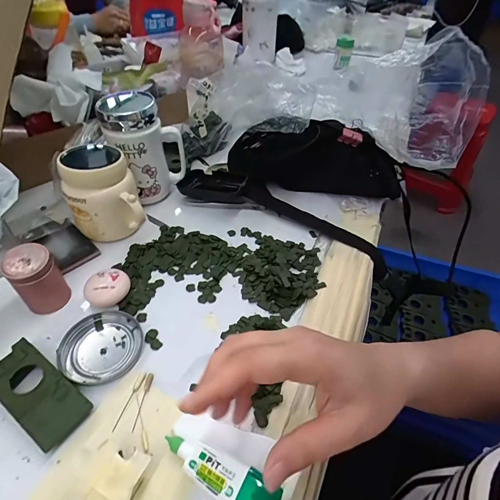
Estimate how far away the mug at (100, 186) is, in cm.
41.7
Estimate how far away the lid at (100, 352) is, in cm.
33.8
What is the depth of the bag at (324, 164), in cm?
49.6
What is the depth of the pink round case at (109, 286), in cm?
37.5
